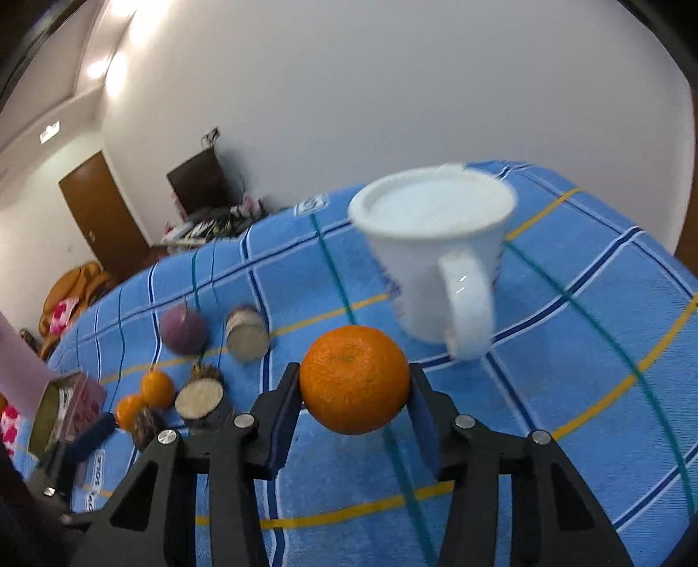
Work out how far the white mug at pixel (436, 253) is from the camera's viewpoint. Roughly 12.1 centimeters
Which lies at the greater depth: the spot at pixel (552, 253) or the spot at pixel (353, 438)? The spot at pixel (552, 253)
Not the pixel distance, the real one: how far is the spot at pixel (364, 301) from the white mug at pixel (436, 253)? Roughly 11.9 centimeters
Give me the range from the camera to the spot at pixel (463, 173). Roughly 15.8 centimeters
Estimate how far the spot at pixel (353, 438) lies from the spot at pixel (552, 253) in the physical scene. Roughly 20.1 centimeters
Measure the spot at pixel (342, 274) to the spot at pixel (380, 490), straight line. Roughly 18.3 centimeters
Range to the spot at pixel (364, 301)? Roughly 23.4 centimeters
